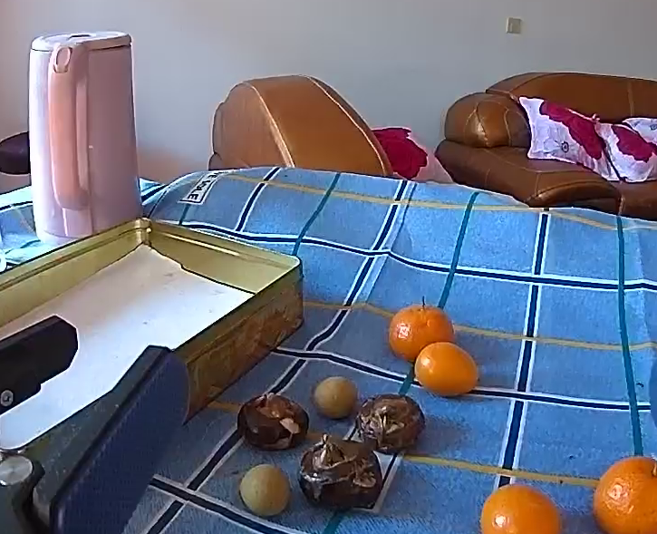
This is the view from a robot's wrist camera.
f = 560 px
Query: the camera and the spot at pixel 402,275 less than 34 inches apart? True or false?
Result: true
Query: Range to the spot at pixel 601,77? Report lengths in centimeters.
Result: Depth: 278.6 centimeters.
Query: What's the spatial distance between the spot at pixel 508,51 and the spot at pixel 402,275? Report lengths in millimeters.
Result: About 2746 millimeters apart.
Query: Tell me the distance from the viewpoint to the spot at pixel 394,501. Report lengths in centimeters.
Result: 27.4 centimeters or so.
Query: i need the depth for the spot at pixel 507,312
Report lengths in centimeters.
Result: 45.2 centimeters.
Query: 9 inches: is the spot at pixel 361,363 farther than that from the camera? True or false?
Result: true
